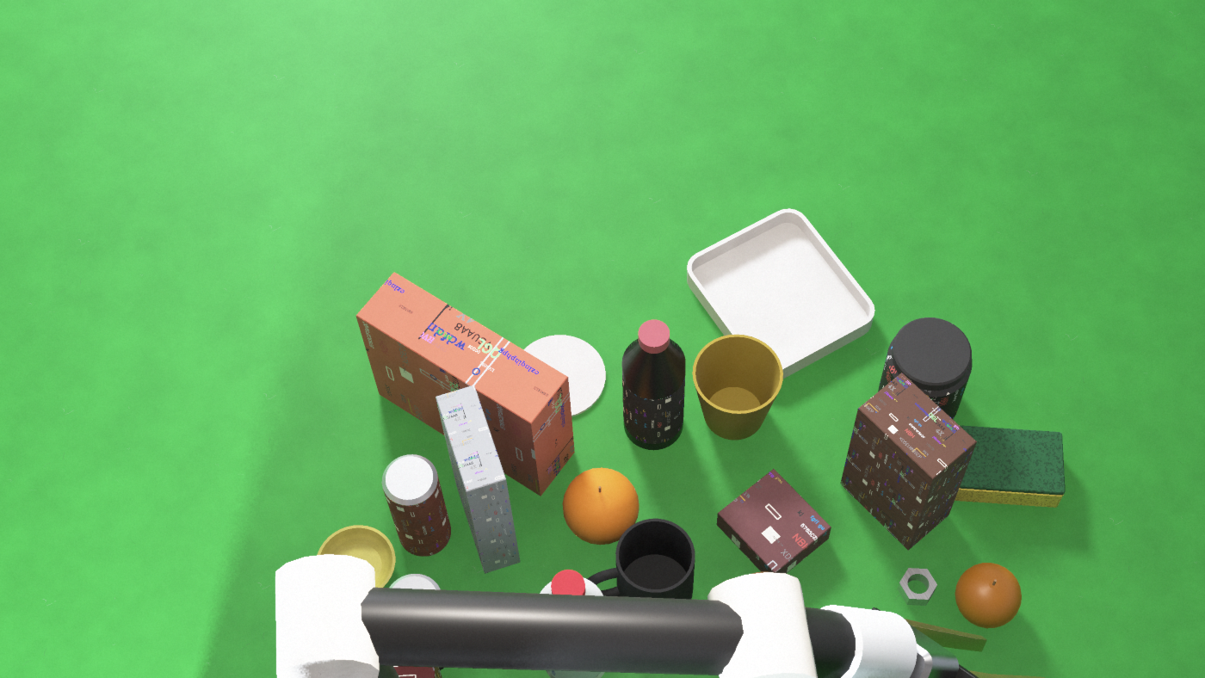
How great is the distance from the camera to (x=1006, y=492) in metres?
1.688

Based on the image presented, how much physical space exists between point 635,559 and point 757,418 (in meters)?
0.188

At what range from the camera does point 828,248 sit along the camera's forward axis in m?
1.842

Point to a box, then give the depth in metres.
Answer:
(773,525), 1.675 metres

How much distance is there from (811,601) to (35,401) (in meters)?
0.842

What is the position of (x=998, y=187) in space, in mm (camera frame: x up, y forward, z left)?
(170, 1905, -447)

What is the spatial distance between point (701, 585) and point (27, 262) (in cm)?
83.7

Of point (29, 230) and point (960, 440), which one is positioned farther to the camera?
point (29, 230)

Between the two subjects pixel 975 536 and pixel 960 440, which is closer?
pixel 960 440

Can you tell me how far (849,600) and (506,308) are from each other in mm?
487

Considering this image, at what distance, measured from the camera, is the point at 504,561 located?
5.508 ft

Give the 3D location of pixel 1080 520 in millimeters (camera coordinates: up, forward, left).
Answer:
(-183, 1703, -482)

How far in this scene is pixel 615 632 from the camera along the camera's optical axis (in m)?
1.137

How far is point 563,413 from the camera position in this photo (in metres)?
1.654

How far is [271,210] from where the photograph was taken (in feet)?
6.276

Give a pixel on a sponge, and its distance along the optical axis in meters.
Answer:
[1014, 467], 1.693 meters

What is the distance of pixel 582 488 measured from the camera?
1660 mm

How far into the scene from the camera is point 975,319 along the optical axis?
5.974 feet
